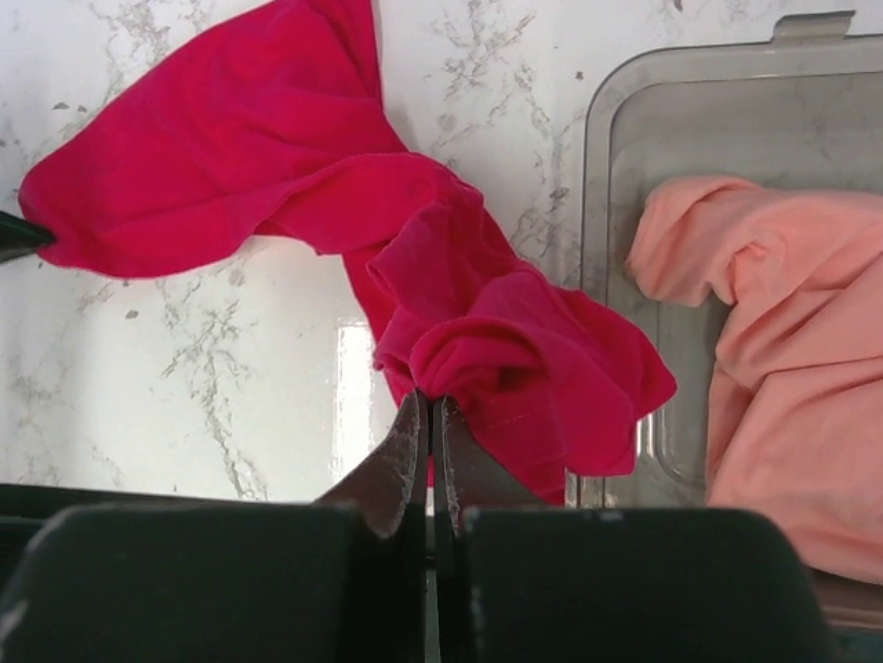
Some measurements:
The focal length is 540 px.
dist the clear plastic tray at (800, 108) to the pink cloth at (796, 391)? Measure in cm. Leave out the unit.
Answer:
17.2
